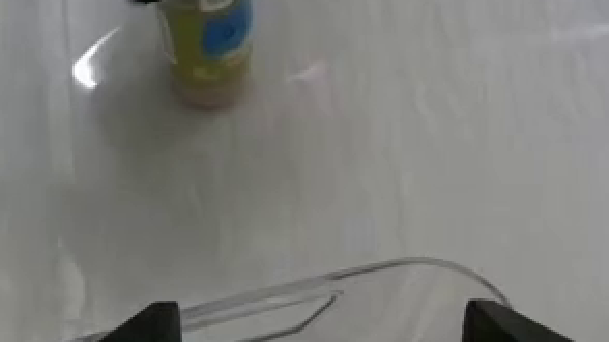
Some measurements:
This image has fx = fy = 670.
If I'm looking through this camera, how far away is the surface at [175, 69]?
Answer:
0.33 m
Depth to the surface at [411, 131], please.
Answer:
0.36 m
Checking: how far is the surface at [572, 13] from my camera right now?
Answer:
0.41 m
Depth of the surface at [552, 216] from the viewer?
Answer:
0.35 m
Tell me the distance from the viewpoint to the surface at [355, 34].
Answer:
0.39 m
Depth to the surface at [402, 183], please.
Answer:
0.35 m
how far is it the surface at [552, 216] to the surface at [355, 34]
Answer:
0.14 m
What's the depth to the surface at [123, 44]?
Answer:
0.37 m
